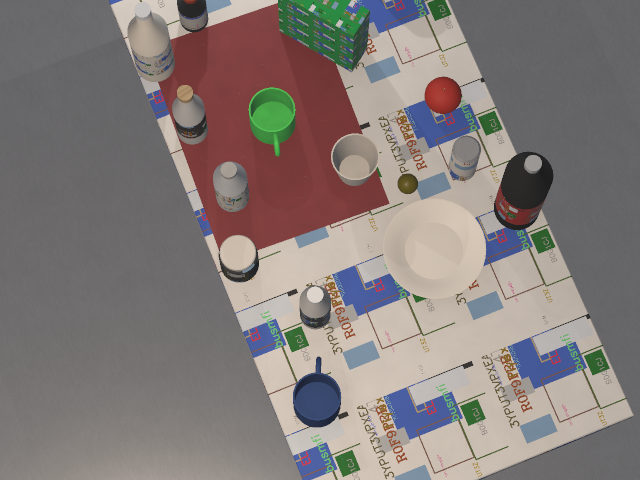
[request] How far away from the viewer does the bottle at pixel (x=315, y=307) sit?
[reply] Approximately 3.69m.
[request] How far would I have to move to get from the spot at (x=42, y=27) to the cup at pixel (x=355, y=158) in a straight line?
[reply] Approximately 1.20m.
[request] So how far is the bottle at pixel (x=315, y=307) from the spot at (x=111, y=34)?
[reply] Approximately 1.35m.
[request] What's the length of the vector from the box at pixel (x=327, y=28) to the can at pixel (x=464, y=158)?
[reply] Approximately 0.35m.
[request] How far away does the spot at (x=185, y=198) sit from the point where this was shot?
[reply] Approximately 4.70m.
